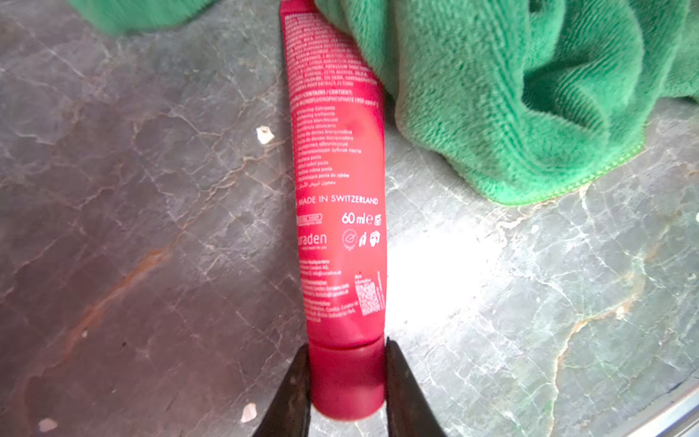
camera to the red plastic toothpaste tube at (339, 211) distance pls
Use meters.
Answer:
approximately 0.079m
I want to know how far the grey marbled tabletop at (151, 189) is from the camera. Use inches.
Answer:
approximately 4.0in
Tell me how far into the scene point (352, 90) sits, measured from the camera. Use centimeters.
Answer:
approximately 8.5cm
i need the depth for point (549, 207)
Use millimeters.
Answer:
approximately 124mm
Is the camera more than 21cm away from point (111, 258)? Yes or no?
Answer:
no
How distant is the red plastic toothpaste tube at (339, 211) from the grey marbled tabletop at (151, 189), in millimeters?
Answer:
approximately 82mm
